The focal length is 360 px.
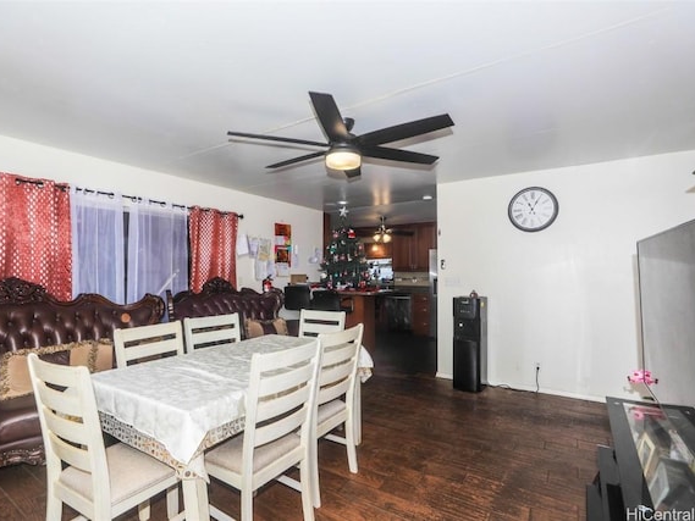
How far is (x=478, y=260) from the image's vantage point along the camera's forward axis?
4.35 metres

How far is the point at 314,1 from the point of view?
1.43 metres

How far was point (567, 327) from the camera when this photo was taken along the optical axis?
3.88 m

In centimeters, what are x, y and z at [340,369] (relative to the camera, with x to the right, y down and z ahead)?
(-5, 65, 218)

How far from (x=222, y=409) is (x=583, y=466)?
244 centimetres

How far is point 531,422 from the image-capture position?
3.21m

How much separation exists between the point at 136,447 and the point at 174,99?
1.95 m

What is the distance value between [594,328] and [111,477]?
165 inches

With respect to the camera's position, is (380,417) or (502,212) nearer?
(380,417)

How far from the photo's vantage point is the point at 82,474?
4.93 ft

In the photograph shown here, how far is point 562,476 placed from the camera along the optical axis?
2372 mm

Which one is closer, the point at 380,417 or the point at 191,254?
the point at 380,417

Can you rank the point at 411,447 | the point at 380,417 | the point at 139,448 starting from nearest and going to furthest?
the point at 139,448, the point at 411,447, the point at 380,417

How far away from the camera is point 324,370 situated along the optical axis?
2174 millimetres

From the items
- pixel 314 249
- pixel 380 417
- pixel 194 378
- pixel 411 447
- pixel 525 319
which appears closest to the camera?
pixel 194 378

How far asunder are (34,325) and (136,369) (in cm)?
149

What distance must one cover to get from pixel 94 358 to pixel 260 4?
2.86m

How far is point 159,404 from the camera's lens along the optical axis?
1492 millimetres

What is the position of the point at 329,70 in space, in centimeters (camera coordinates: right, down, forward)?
(-10, -101, 191)

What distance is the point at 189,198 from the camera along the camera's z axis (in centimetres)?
424

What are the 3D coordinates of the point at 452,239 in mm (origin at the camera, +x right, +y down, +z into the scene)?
(1284, -255, 4507)

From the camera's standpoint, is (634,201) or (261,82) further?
(634,201)

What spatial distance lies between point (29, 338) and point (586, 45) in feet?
13.2
